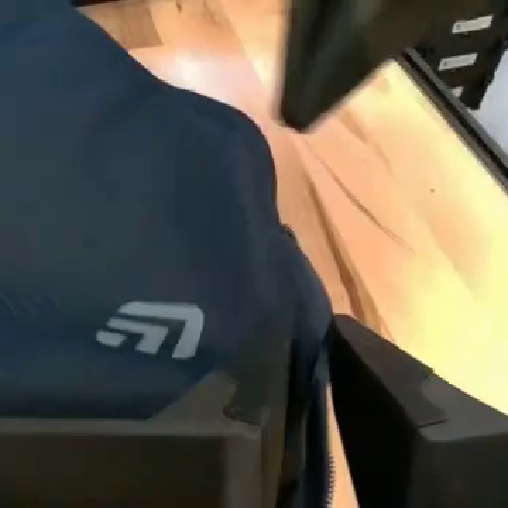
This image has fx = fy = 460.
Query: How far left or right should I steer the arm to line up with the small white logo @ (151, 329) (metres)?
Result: left: 0.051 metres
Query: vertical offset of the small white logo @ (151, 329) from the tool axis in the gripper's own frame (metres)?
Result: down: 0.023 metres
